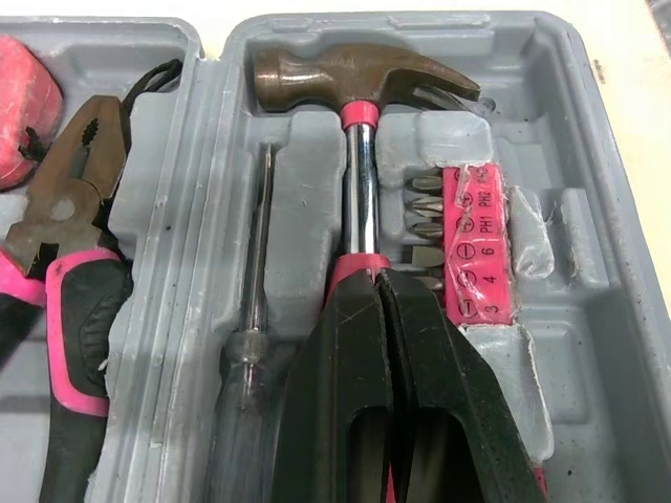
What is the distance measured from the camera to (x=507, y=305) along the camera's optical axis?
0.100m

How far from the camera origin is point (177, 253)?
10.7cm

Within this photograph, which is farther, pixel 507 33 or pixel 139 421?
pixel 507 33

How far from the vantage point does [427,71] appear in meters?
0.129

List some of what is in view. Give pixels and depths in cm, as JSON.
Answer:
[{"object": "pink bit holder", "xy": [476, 252], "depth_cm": 10.5}, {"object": "slim screwdriver", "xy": [260, 262], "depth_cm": 11.0}, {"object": "pliers", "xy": [63, 178], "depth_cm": 11.9}, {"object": "hammer", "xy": [361, 78], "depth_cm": 12.8}]

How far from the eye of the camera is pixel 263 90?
0.434 feet

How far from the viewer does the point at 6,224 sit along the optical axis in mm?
118

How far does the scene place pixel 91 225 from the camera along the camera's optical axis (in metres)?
0.113

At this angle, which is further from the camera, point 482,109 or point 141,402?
point 482,109

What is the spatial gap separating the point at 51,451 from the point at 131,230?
0.180 ft

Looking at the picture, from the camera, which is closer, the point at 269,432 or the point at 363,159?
the point at 269,432

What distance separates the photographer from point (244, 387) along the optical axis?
3.94 inches

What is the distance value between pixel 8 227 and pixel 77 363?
0.051 metres

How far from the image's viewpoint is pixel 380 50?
5.21 inches

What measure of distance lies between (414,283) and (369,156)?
4.7 cm

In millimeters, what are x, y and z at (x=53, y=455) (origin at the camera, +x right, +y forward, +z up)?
(-63, 91, -45)

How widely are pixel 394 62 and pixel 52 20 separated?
11.8 centimetres

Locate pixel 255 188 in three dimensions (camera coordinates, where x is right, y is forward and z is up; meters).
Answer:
(-0.024, 0.119, 0.018)
